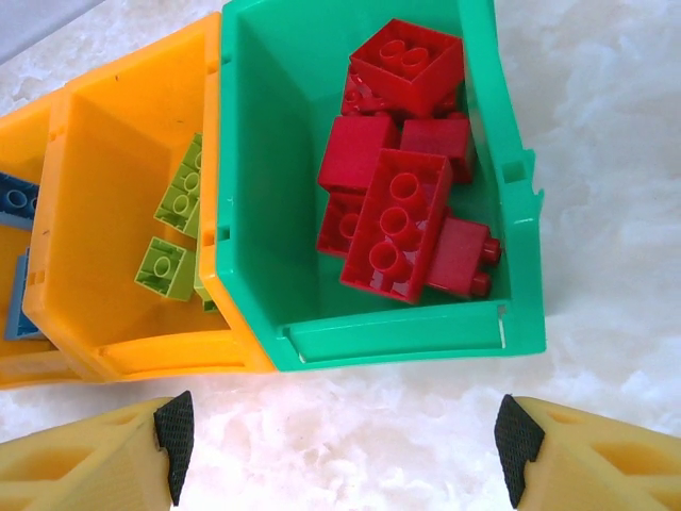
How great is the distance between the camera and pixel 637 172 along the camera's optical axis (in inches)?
7.41

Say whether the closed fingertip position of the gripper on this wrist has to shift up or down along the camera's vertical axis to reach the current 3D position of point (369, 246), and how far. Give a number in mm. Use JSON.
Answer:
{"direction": "up", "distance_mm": 41}

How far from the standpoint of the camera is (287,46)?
22.2 centimetres

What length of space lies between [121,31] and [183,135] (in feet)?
0.58

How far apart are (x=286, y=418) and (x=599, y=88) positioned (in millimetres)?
235

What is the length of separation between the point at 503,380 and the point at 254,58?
7.81 inches

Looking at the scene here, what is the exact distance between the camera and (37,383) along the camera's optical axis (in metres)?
0.27

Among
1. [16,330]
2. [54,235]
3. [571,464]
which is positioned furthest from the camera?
[16,330]

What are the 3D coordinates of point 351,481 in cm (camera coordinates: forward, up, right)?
(21.0, -11.2, 0.6)

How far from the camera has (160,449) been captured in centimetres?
8.0

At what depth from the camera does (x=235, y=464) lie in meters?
0.24

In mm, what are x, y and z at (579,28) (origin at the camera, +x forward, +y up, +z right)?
(213, 119, 123)

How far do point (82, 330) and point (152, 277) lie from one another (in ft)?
0.17

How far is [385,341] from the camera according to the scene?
178 mm

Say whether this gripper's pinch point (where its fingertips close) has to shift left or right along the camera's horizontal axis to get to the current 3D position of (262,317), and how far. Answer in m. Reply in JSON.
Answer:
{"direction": "left", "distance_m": 0.035}

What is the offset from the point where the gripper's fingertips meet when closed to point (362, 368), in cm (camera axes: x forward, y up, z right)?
(12.7, -2.2, 1.1)

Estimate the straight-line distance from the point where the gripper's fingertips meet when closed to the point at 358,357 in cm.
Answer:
9.3

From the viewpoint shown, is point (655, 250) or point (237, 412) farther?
point (237, 412)

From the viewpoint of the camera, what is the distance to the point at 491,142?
139 mm

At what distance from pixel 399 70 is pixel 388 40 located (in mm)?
23

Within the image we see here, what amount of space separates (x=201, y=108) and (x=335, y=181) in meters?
0.12

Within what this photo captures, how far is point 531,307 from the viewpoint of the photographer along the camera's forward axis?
0.494 ft

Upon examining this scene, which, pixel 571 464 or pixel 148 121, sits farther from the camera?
pixel 148 121

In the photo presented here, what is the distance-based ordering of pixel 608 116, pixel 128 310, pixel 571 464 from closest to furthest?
pixel 571 464 → pixel 608 116 → pixel 128 310

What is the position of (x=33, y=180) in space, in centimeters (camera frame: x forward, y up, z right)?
(32.8, 6.3, -24.4)

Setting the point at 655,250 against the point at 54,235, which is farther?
the point at 54,235

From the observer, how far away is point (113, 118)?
0.884ft
